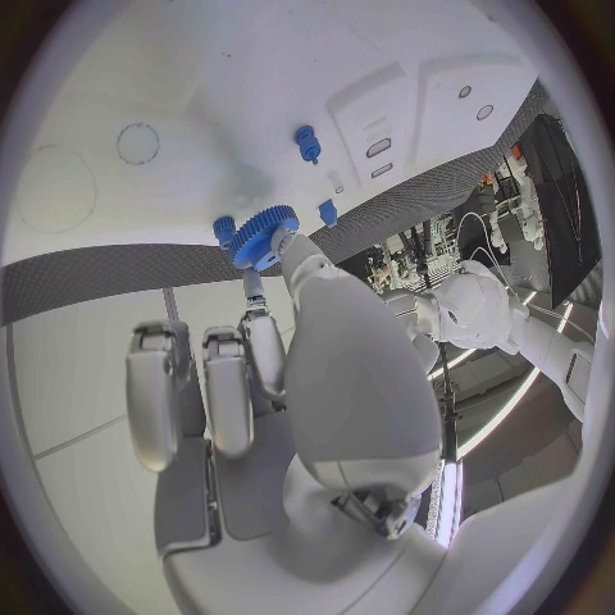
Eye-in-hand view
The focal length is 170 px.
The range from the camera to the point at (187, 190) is 4.1 inches.
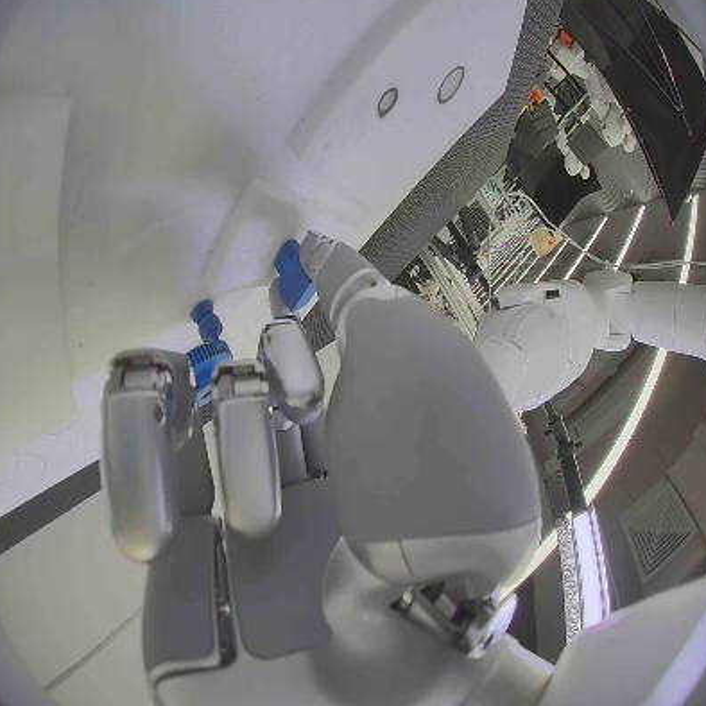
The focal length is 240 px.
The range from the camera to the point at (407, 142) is 5.3 inches.
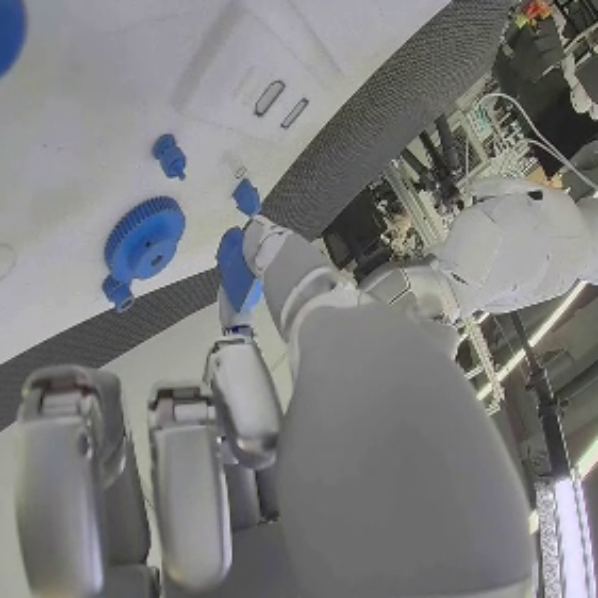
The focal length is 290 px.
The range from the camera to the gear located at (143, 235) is 7.2 inches.
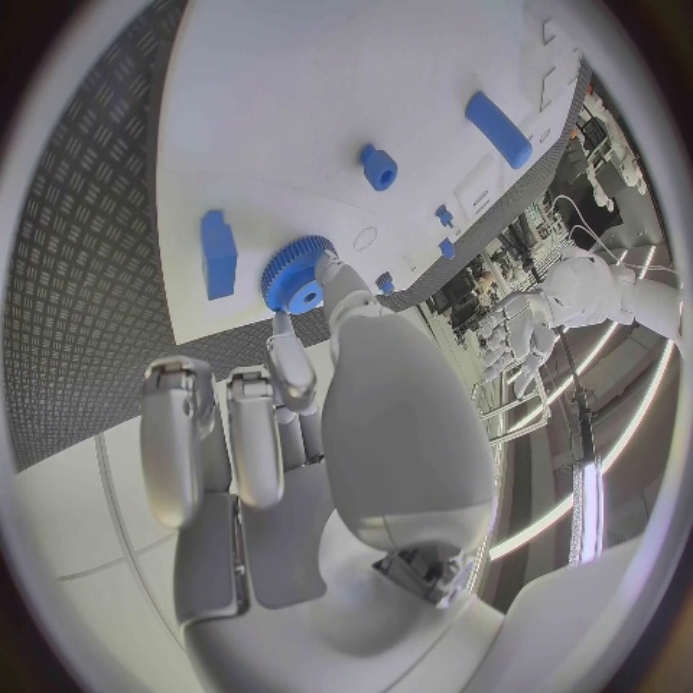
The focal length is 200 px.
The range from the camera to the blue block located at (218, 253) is 2.6 inches.
